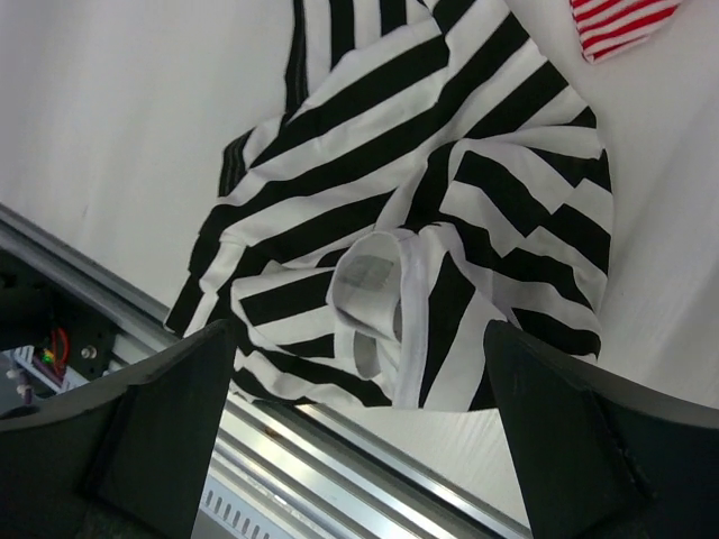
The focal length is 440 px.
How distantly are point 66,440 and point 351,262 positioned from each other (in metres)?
0.175

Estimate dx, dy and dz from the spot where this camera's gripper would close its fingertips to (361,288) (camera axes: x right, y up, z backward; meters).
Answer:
(0.000, 0.012, -0.088)

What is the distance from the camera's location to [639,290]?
10.35 inches

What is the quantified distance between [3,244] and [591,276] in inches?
23.28

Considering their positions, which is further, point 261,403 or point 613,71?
point 261,403

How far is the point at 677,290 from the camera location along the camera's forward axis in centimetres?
25.5

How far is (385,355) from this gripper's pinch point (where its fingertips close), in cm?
10.1

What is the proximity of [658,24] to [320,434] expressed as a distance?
0.357m

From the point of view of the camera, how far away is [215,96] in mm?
369

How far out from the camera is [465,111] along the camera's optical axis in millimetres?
278

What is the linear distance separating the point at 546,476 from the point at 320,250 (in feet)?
0.688

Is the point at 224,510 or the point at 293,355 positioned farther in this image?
the point at 224,510

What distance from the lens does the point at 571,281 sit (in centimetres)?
26.2

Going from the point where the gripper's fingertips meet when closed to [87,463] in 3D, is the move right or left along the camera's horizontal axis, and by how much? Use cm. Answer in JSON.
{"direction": "left", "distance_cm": 4.3}

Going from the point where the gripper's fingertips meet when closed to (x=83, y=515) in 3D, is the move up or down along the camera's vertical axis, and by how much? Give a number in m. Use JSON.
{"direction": "down", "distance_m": 0.020}

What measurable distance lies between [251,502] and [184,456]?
331mm

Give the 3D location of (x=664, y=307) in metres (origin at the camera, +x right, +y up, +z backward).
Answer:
(0.178, -0.019, -0.258)

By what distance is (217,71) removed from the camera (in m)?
0.366

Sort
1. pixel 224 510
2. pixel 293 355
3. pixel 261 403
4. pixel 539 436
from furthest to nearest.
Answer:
pixel 224 510, pixel 261 403, pixel 293 355, pixel 539 436

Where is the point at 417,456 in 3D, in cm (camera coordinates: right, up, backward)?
(4.0, -13.6, -32.8)

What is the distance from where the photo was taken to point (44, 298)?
17.47 inches

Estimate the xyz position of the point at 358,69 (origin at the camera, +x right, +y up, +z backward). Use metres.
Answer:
(-0.003, 0.133, -0.284)

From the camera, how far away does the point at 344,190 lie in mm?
300

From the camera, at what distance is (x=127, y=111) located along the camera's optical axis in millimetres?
408

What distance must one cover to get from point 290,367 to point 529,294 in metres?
0.174

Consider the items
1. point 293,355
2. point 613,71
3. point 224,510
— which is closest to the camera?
point 613,71

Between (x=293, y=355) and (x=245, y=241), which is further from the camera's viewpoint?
(x=293, y=355)
